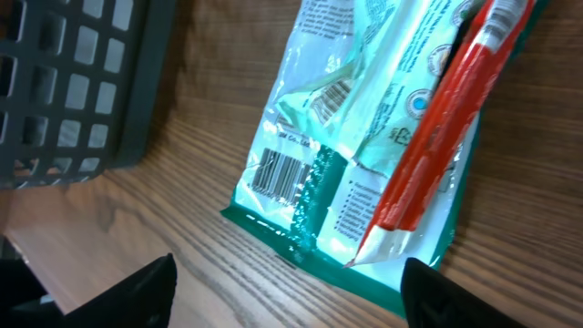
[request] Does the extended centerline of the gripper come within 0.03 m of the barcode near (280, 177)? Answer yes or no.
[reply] Yes.
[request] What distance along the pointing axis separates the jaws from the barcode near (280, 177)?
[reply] Around 10.2 cm.
